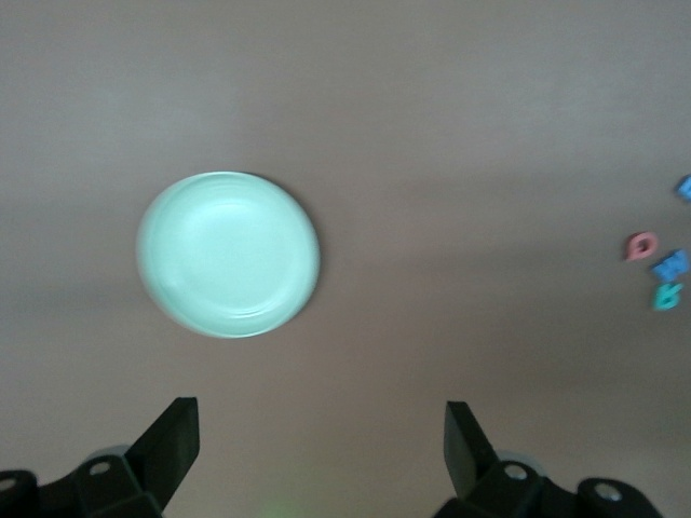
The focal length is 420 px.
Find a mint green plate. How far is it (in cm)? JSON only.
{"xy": [229, 247], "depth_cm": 51.1}
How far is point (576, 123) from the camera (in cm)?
49.1
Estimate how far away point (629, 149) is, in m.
0.50
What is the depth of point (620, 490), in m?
0.09
